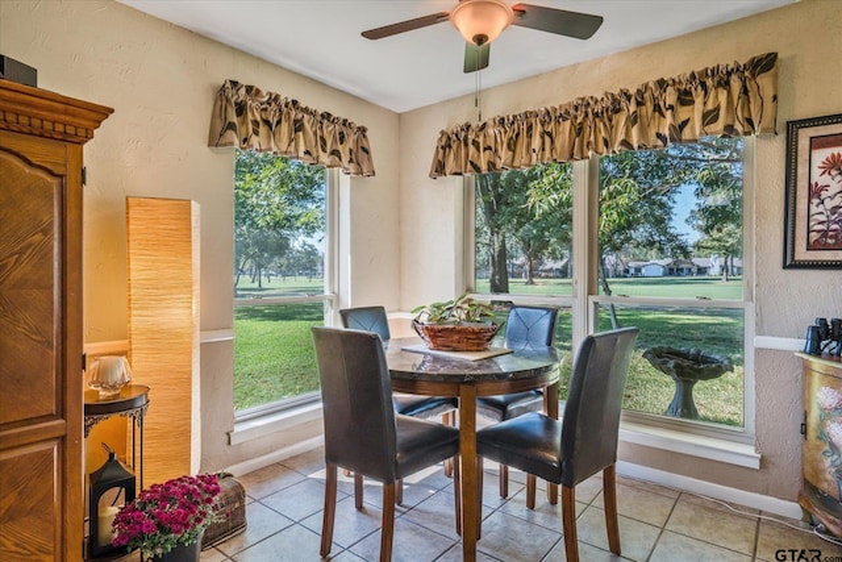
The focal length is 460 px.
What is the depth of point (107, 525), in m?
1.91
